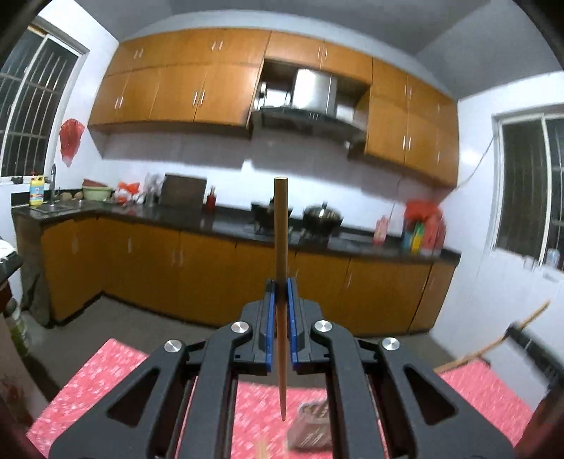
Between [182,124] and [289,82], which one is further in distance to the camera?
[289,82]

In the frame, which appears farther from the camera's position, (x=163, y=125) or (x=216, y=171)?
(x=216, y=171)

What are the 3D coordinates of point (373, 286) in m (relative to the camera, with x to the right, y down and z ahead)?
(0.679, 0.417, 1.462)

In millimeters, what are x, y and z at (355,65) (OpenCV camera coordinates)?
(624, -1376, 1373)

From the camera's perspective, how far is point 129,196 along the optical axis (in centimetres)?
163.1

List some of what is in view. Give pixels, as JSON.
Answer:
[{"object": "chopstick", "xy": [281, 226]}]

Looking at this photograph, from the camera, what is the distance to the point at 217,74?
1.312 metres

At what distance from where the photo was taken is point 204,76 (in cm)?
130.6

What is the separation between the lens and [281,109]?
4.406 feet

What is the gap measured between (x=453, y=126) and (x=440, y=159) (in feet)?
1.625

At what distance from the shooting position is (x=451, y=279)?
1.540m

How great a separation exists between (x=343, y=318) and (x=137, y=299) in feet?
5.198

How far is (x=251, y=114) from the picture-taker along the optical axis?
144.7 cm

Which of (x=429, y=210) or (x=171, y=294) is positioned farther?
(x=429, y=210)

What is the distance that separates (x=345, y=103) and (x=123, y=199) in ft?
7.410

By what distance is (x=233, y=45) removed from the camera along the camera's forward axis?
126.7 cm

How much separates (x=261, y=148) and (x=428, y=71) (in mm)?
2006

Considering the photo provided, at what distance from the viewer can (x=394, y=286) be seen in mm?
1482
